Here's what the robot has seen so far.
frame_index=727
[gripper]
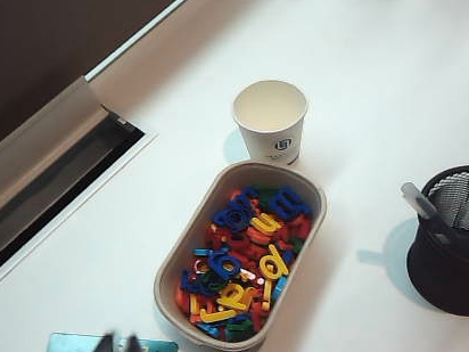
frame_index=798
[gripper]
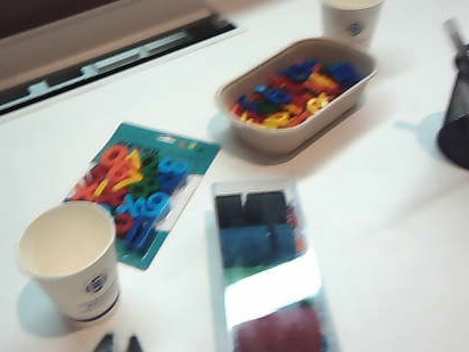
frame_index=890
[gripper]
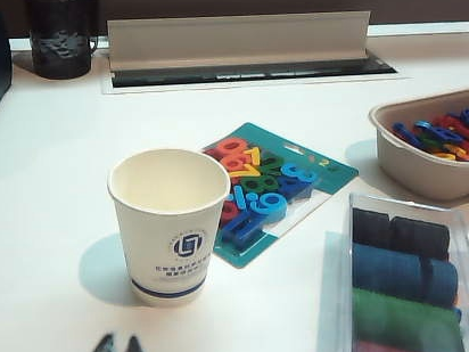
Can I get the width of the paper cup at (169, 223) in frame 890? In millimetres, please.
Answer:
63 mm.
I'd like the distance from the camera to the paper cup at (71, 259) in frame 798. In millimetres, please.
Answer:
446 mm.
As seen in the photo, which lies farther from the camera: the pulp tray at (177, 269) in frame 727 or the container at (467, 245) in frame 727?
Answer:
The pulp tray.
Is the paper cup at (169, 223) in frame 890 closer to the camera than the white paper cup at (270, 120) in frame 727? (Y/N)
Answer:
Y.
